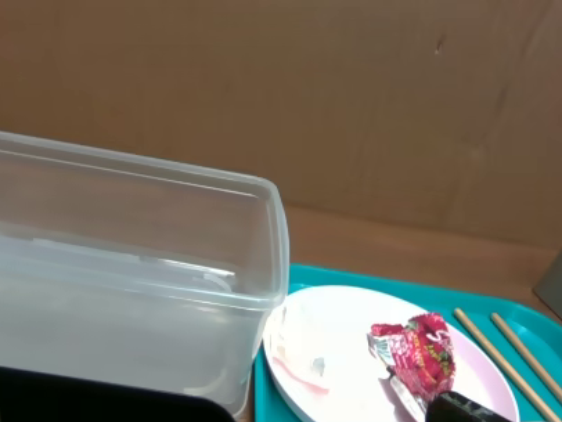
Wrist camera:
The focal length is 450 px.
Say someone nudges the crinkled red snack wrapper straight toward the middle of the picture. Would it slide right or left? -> left
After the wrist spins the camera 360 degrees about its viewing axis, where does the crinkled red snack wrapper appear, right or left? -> right
